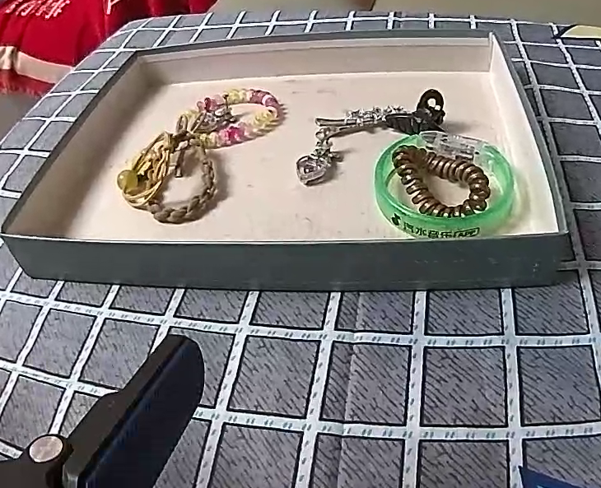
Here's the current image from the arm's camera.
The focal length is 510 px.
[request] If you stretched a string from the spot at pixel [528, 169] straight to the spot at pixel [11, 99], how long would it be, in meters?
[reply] 1.242 m.
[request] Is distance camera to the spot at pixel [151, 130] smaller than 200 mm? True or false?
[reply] False.
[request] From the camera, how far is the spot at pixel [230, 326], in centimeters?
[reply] 23.2 cm.
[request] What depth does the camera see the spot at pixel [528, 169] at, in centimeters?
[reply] 25.4 cm.
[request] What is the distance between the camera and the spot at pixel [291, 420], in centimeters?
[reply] 19.4 cm.
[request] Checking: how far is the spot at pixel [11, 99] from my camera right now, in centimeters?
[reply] 109.0 cm.
